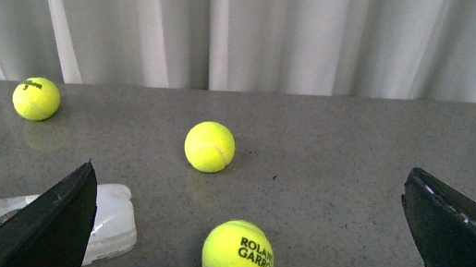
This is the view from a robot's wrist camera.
### How much more must the gripper move forward for its fingers to be level with the ball? Report lengths in cm. Answer in a sentence.
Measured along the approach axis, the fingertips are short of the ball by 13.1 cm.

### To get the ball straight ahead of the gripper, up or down in its camera view? Answer in a sentence.
In the wrist camera image, pointing straight at the ball requires the gripper to move down.

